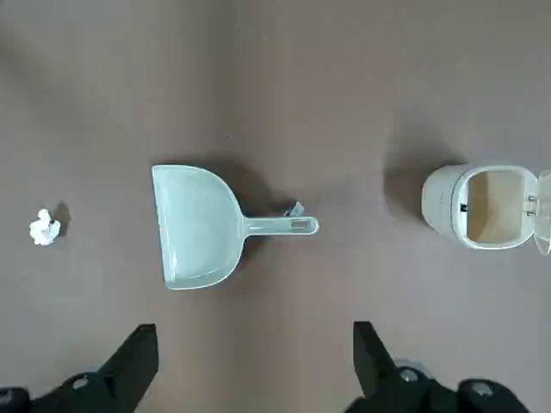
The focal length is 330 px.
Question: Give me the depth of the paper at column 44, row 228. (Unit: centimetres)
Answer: 61.3

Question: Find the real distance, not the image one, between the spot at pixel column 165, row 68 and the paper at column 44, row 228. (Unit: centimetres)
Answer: 37.1

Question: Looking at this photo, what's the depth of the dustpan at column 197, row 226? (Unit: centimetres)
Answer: 62.8

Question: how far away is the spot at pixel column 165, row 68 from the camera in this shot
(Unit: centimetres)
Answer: 59.1

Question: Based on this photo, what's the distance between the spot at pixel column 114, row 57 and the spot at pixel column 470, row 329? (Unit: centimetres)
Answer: 85.2

